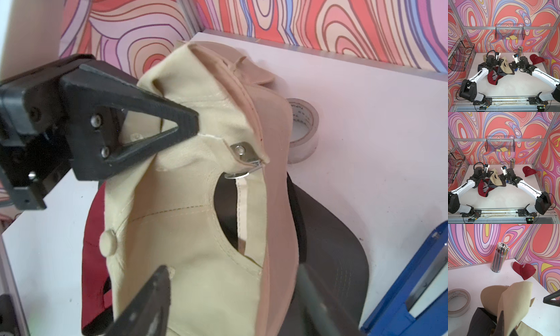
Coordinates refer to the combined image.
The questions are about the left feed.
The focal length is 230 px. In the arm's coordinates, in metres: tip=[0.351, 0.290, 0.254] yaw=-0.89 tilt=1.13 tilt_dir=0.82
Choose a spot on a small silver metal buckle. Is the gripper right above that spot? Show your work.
Small silver metal buckle: at (244, 154)
Going straight down, the gripper lands at: (290, 313)
Error right in the picture ≈ -0.001 m
Error up in the picture ≈ 0.075 m
Picture right, in the arm's axes = (cos(yaw), sin(yaw)) = (cos(-0.89), sin(-0.89)) = (0.629, -0.777)
Picture up, in the arm's axes = (-sin(yaw), cos(yaw)) = (0.777, 0.629)
Move = error right × picture right + error up × picture up = -0.001 × (0.629, -0.777) + 0.075 × (0.777, 0.629) = (0.058, 0.048) m
Target = tip + move = (0.351, 0.290) + (0.058, 0.048) = (0.409, 0.338) m
Length of the move = √(0.058² + 0.048²) = 0.075 m
Lined up (within 0.02 m)? 0.075 ≥ 0.02, so no
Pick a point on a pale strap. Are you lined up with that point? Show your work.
Pale strap: at (241, 212)
Going straight down, the gripper lands at: (290, 313)
Error right in the picture ≈ -0.016 m
Error up in the picture ≈ 0.055 m
Picture right, in the arm's axes = (cos(yaw), sin(yaw)) = (cos(-0.89), sin(-0.89)) = (0.629, -0.777)
Picture up, in the arm's axes = (-sin(yaw), cos(yaw)) = (0.777, 0.629)
Move = error right × picture right + error up × picture up = -0.016 × (0.629, -0.777) + 0.055 × (0.777, 0.629) = (0.033, 0.047) m
Target = tip + move = (0.351, 0.290) + (0.033, 0.047) = (0.384, 0.337) m
Length of the move = √(0.033² + 0.047²) = 0.057 m
Lined up (within 0.02 m)? 0.057 ≥ 0.02, so no
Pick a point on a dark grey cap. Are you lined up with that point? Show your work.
Dark grey cap: at (331, 237)
Going straight down, the gripper lands at: (290, 313)
Error right in the picture ≈ 0.064 m
Error up in the picture ≈ 0.070 m
Picture right, in the arm's axes = (cos(yaw), sin(yaw)) = (cos(-0.89), sin(-0.89)) = (0.629, -0.777)
Picture up, in the arm's axes = (-sin(yaw), cos(yaw)) = (0.777, 0.629)
Move = error right × picture right + error up × picture up = 0.064 × (0.629, -0.777) + 0.070 × (0.777, 0.629) = (0.095, -0.006) m
Target = tip + move = (0.351, 0.290) + (0.095, -0.006) = (0.446, 0.284) m
Length of the move = √(0.095² + (-0.006)²) = 0.095 m
Lined up (within 0.02 m)? 0.095 ≥ 0.02, so no
